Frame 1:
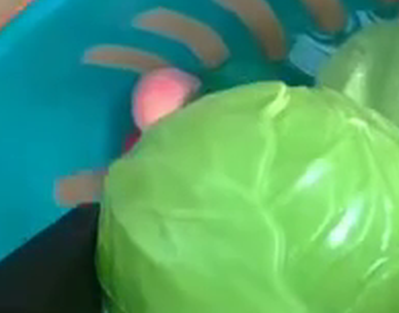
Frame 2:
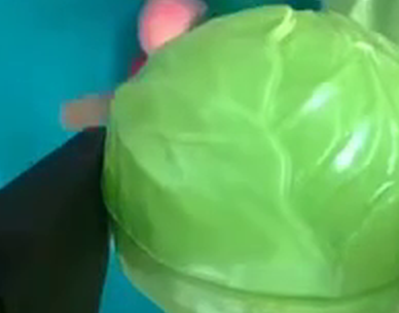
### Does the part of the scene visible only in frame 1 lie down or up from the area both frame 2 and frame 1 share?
up

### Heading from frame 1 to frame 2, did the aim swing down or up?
down

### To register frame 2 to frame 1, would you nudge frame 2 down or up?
down

